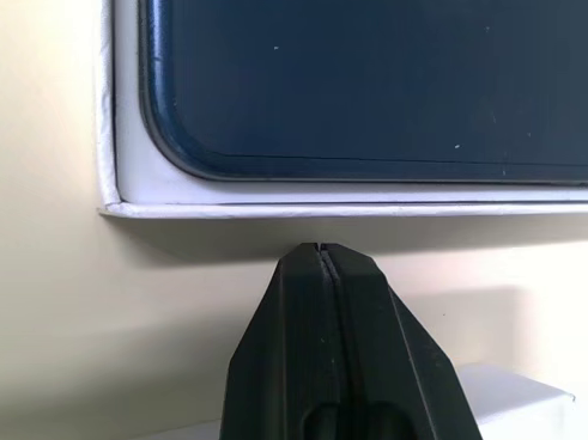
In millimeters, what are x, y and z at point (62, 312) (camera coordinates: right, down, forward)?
(-45, 18, 89)

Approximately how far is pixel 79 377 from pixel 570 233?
15.0 cm

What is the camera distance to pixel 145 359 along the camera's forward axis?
0.097 m

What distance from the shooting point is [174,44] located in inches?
3.17

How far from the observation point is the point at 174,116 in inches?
3.23

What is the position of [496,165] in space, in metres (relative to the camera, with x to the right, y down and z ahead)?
(0.048, -0.013, 0.113)

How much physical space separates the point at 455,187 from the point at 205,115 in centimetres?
6.0

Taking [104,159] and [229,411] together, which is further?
[104,159]

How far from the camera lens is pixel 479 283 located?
0.138 meters

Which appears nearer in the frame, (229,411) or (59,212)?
(229,411)

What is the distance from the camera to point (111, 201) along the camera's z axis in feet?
0.284

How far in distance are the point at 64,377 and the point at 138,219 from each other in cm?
3.4

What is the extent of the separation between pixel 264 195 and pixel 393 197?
1.14 inches

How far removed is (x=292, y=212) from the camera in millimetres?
95

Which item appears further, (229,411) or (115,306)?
(115,306)

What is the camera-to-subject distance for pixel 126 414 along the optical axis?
9.5 cm

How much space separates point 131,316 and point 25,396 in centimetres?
2.4

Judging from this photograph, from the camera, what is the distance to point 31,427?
0.088 metres

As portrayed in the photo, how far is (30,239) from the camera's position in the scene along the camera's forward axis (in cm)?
8.7

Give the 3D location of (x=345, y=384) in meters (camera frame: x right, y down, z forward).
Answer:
(0.007, 0.021, 0.060)

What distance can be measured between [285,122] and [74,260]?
0.049 m
